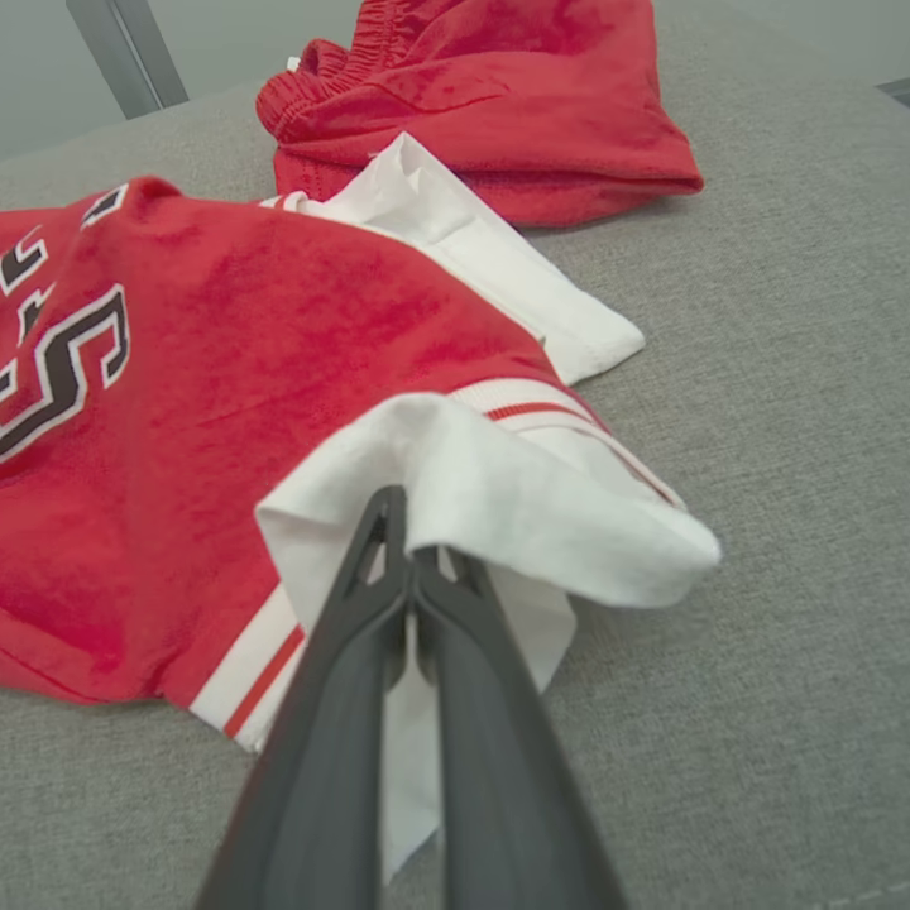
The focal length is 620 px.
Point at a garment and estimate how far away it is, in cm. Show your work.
Position in the image: (516, 80)
Endpoints: (257, 113), (665, 113)
Size in pixels = 665 − 257 = 408 px
Physical size ≈ 14.2 cm
Distance from the camera = focal length × physical size / size in pixels = 620 × 14.2 / 408 = 21.6 cm
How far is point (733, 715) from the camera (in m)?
0.13
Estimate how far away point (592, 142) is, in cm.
20.1
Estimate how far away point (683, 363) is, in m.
0.17
